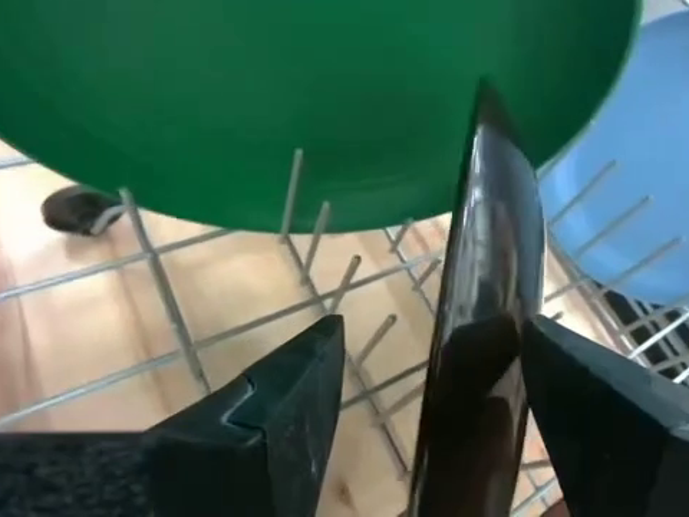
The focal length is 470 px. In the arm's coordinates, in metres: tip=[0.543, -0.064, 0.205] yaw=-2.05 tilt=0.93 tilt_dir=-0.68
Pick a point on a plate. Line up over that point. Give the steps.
Plate: pixel (480, 310)
Going straight down, the gripper lands at: (448, 334)
Offset right in the image ~ 0.000 m
Offset up in the image ~ -0.001 m
Image right, in the arm's axes = (cos(yaw), sin(yaw)) = (cos(-2.05), sin(-2.05)) = (-0.461, -0.887)
Image up, in the arm's axes = (-sin(yaw), cos(yaw)) = (0.887, -0.461)
Move = offset right * image right + offset up * image up = 0.000 * (-0.461, -0.887) + (-0.001) * (0.887, -0.461) = (-0.001, 0.000) m
New position = tip + move = (0.543, -0.064) + (-0.001, 0.000) = (0.542, -0.064) m
Length of the move = sqrt((-0.001)**2 + 0.000**2) = 0.001 m
Lined up to begin with (within 0.02 m)? 0.001 < 0.02, so yes
